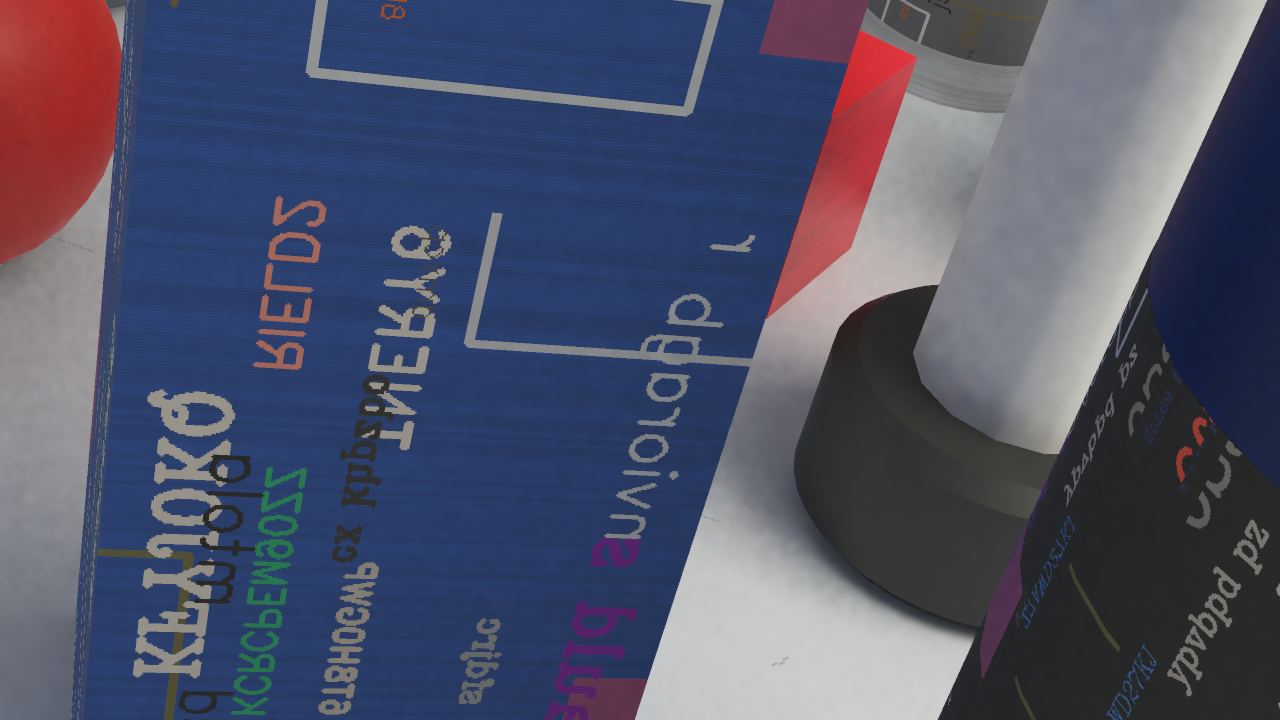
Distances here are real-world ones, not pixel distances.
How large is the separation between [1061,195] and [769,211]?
0.138 metres

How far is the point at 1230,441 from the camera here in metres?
0.161

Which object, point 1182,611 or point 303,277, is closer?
point 1182,611

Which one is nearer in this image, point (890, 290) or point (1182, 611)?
point (1182, 611)

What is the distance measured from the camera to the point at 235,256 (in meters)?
0.196

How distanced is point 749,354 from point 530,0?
51mm

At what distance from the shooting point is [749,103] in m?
0.197

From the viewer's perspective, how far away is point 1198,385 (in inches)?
6.49

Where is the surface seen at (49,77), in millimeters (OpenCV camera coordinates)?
(-105, -50, 348)

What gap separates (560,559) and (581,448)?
0.017 m

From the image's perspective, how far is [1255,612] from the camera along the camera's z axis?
0.161 meters

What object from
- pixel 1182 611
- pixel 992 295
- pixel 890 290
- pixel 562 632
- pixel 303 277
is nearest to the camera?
pixel 1182 611

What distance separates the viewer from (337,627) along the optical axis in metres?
0.231

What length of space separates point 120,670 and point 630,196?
3.32 inches

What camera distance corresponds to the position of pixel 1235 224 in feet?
0.529

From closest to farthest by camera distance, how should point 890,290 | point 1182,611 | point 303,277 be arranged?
point 1182,611
point 303,277
point 890,290

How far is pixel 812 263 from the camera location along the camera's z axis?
0.446 metres

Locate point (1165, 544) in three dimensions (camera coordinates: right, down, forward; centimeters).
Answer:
(4.5, 1.6, 16.9)

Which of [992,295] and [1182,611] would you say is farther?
[992,295]

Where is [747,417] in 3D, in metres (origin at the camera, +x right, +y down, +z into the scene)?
(0.022, 0.012, 0.405)

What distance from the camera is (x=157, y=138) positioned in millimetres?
186

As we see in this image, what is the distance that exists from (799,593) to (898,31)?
22.2 centimetres

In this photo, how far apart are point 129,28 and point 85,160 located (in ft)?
0.456
